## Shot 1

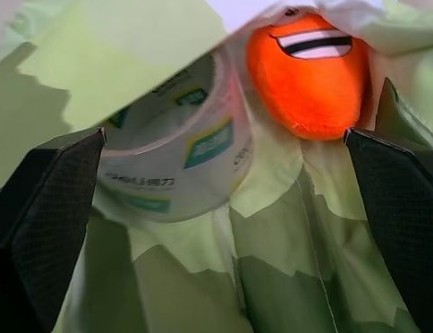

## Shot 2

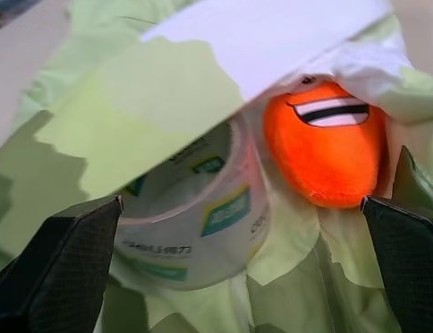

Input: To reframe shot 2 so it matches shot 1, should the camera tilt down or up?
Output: Down.
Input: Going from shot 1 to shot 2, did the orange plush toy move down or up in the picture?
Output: Down.
